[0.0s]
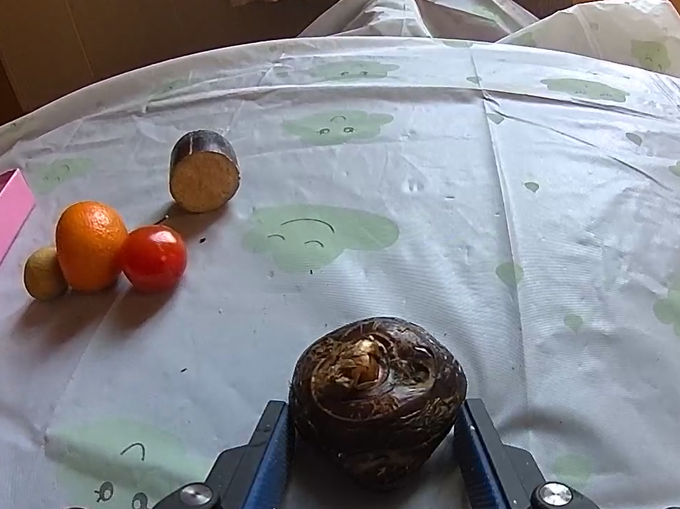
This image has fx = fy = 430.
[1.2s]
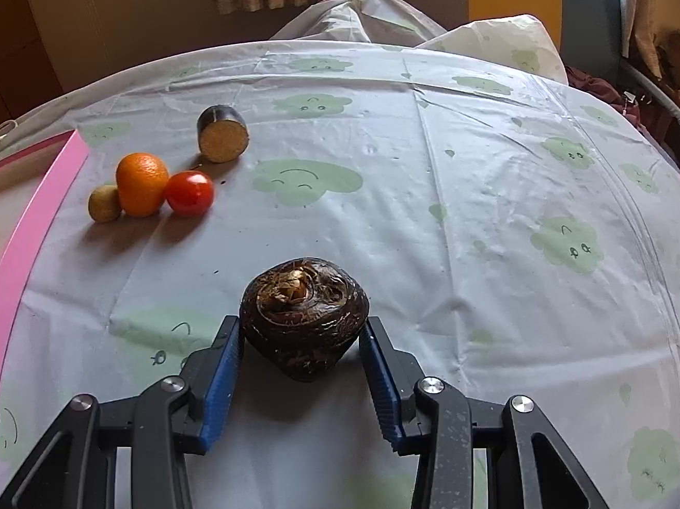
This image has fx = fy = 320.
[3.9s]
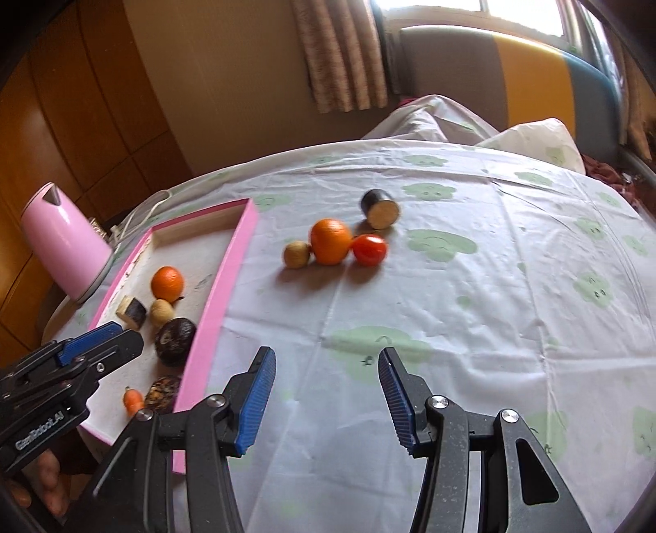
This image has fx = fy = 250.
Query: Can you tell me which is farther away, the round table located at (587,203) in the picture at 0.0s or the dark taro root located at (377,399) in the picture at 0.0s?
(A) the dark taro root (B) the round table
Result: B
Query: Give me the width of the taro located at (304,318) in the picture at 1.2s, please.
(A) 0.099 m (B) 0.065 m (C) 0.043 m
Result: C
